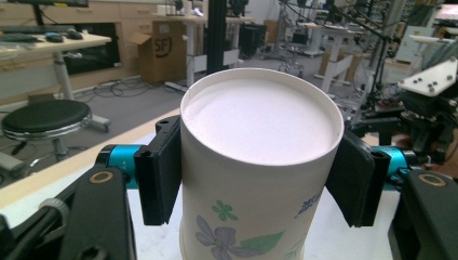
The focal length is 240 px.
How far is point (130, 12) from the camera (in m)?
2.596
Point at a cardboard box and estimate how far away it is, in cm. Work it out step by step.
Position in the image: (161, 44)
Edges: (157, 21), (157, 85)
Size in pixels = 85 - 21 = 64 px
True size ≈ 65.9 cm
Distance from the camera = focal length * true size / size in pixels = 240 * 65.9 / 64 = 247.1 cm
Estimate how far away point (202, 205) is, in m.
0.088
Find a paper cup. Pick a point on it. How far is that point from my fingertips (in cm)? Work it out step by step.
Where the fingertips would meet: at (249, 145), depth ≈ 11.4 cm
Paper cup: at (263, 121), depth ≈ 8.8 cm
Ahead = object depth - fingertip depth = 8.8 - 11.4 = -2.6 cm
Right of the fingertips ≈ 0.3 cm
Down from the fingertips ≈ -1.0 cm
Total distance = sqrt(ahead^2 + right^2 + down^2) = sqrt((-2.6)^2 + 0.3^2 + (-1.0)^2) = 2.8 cm
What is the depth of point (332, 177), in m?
0.095
